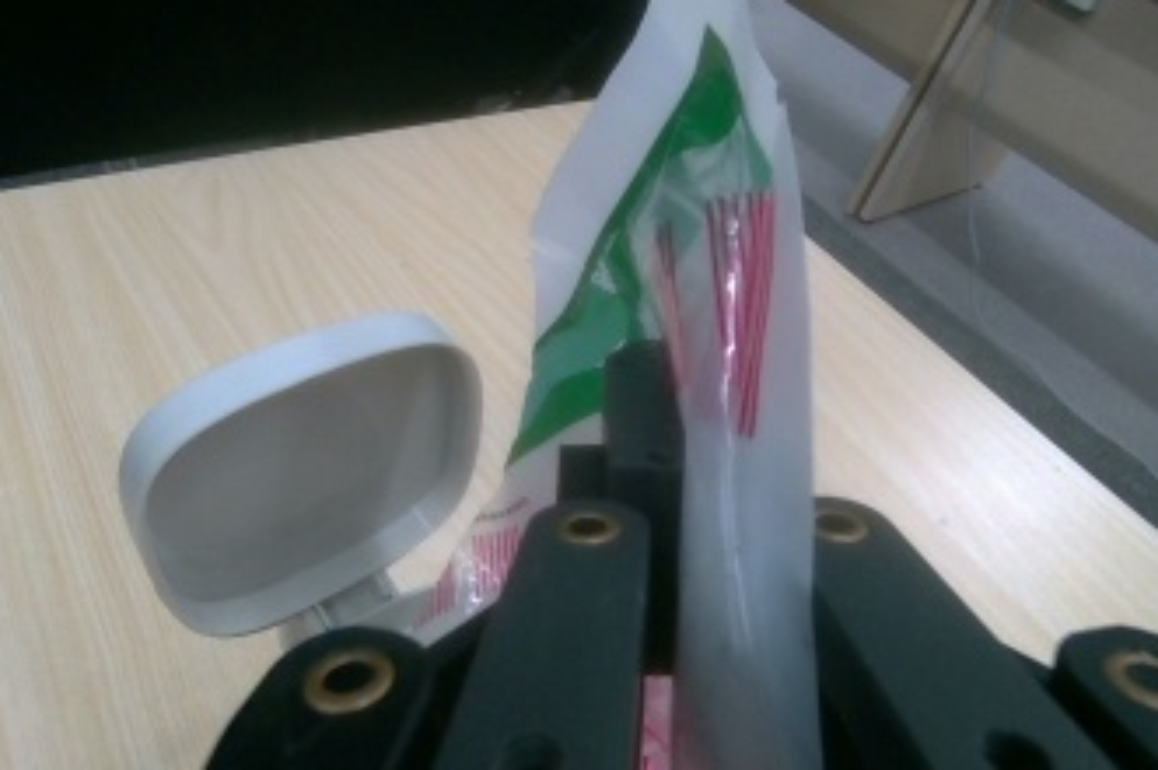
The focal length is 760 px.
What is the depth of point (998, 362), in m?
1.533
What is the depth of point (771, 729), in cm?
6.4
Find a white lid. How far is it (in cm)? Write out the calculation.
Position in the image: (299, 463)
Edges: (140, 548), (478, 379)
Apparent span = sqrt((478 - 140)**2 + (548 - 379)**2) = 378 px
Actual span ~ 7.3 cm
Distance = focal length * actual span / apparent span = 760 * 7.3 / 378 = 14.7 cm
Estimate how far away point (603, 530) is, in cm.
7.4
